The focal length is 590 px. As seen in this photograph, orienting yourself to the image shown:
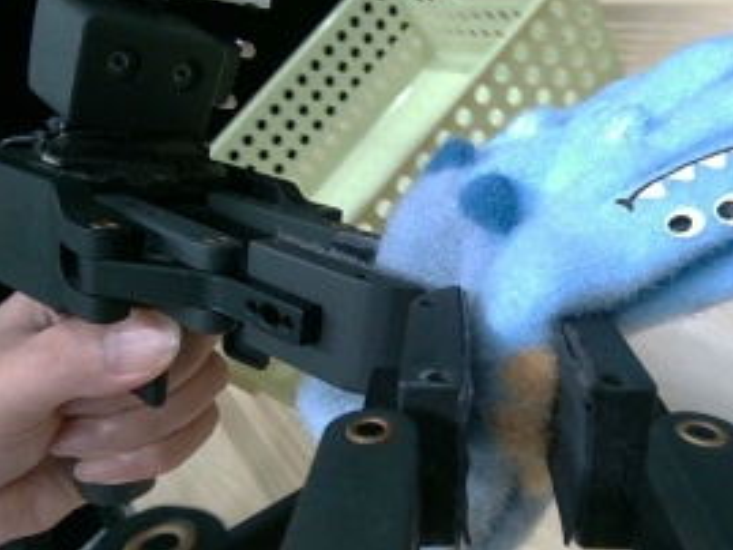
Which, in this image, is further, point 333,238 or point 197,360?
point 197,360

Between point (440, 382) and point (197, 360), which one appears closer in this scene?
point (440, 382)

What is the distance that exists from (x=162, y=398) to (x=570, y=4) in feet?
0.88

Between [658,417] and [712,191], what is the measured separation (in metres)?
0.04

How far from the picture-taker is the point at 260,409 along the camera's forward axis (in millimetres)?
373

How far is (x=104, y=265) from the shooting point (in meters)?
0.13

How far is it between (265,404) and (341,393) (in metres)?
0.25

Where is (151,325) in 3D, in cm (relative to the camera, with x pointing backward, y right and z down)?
(-14.6, -5.0, 1.2)

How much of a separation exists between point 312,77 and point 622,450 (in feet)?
1.38

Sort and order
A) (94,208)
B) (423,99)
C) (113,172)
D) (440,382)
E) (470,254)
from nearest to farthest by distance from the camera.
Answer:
(440,382)
(470,254)
(94,208)
(113,172)
(423,99)

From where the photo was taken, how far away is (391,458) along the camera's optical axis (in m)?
0.06

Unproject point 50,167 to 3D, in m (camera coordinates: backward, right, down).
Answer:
(-0.159, -0.078, -0.027)

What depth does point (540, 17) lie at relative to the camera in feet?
0.94

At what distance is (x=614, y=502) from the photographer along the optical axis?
0.07 metres

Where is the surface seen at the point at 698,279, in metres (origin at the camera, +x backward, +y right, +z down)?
(-0.085, 0.051, 0.001)

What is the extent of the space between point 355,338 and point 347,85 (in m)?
0.38

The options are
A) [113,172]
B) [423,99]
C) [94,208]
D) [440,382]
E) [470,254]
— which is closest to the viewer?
[440,382]

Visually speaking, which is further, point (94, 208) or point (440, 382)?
point (94, 208)

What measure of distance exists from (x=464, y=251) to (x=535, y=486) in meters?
0.05

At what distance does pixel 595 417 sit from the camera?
0.07m

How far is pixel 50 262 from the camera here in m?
0.14

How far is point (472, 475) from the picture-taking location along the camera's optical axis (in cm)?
9.3

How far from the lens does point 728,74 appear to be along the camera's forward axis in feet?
0.30
